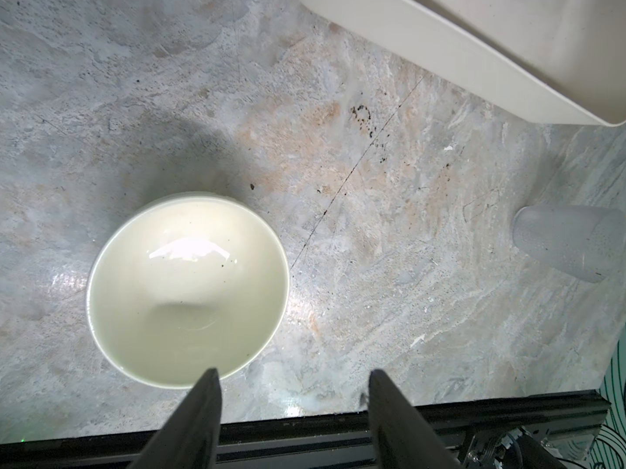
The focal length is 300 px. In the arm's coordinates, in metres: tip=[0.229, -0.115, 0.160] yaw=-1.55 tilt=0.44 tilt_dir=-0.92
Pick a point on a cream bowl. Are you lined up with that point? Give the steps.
Cream bowl: pixel (187, 284)
Going straight down, the gripper lands at: (222, 244)
Offset right in the picture ~ -0.028 m
Offset up in the picture ~ -0.028 m
Picture right, in the arm's axes = (cos(yaw), sin(yaw)) = (cos(-1.55), sin(-1.55)) = (0.021, -1.000)
Picture up, in the arm's axes = (-sin(yaw), cos(yaw)) = (1.000, 0.021)
Move = offset right * picture right + offset up * picture up = -0.028 * (0.021, -1.000) + (-0.028) * (1.000, 0.021) = (-0.029, 0.027) m
New position = tip + move = (0.229, -0.115) + (-0.029, 0.027) = (0.200, -0.088) m
Length of the move = sqrt((-0.029)**2 + 0.027**2) = 0.040 m
Lined up (within 0.02 m)? 0.040 >= 0.02, so no
